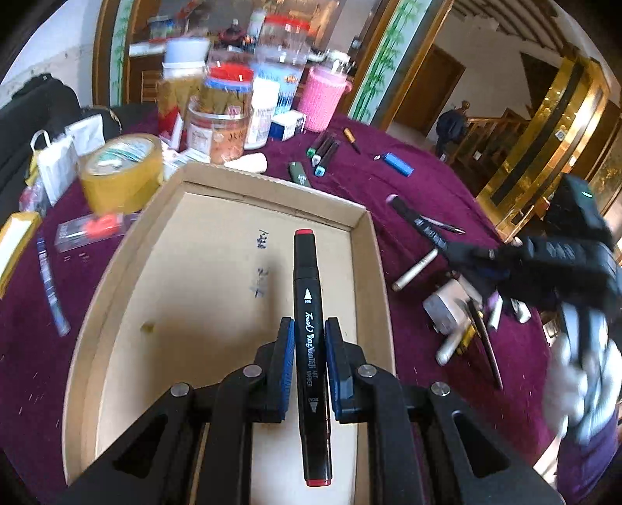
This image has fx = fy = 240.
Q: Are the camera and the white pen near (414, 268) separated by more than 10 centimeters? True or false?
A: True.
Q: Which has more distance from the camera: the pink knitted cup near (324, 101) or the red-capped marker near (309, 330)?
A: The pink knitted cup.
Q: what's the real distance the red-capped marker near (309, 330) to the blue lighter near (398, 163)
Measure in cm. A rough figure will do.
A: 48 centimeters.
Q: How far off is the table near (388, 187) from whoever took this picture? Measure in cm. A rough figure will do.
A: 40 centimeters.
Q: How far does the white plug adapter near (447, 307) sit from the cardboard tray near (373, 249)? Measure in cm. A rough figure will do.
A: 11 centimeters.
